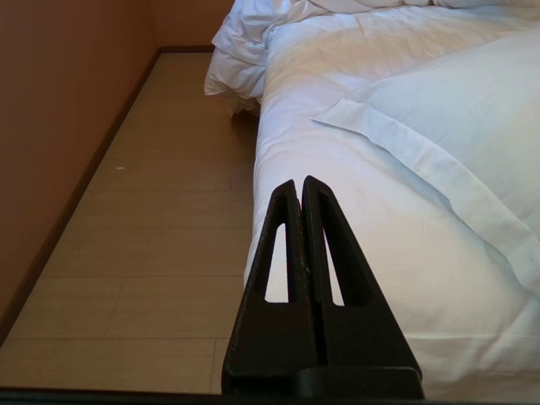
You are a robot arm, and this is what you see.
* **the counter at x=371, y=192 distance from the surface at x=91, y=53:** Not in the image.
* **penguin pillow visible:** 0.
